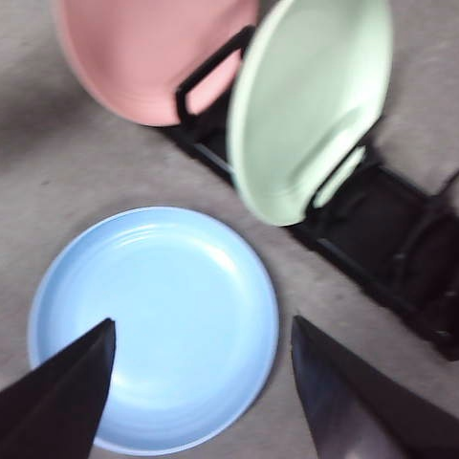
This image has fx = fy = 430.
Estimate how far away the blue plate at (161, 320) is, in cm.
35.9
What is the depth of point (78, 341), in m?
0.105
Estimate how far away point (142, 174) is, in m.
0.433
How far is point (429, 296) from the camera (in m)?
0.369
